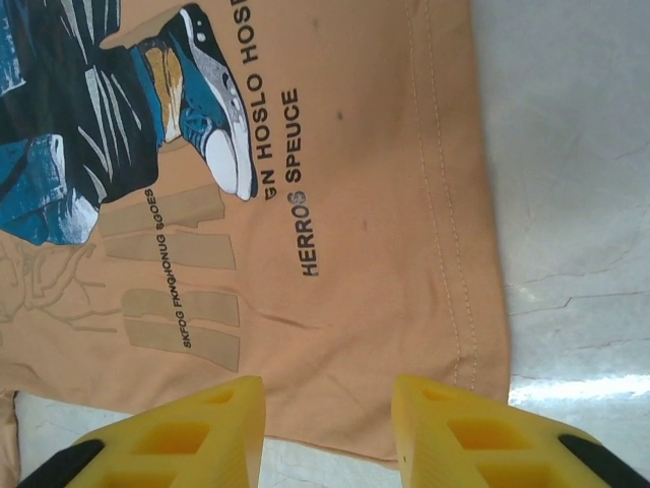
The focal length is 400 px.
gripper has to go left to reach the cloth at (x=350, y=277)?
No.
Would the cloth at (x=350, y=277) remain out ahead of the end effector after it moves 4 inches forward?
No.
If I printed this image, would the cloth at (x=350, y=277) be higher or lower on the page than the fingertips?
Higher.
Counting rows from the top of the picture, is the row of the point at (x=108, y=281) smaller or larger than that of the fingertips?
Smaller.
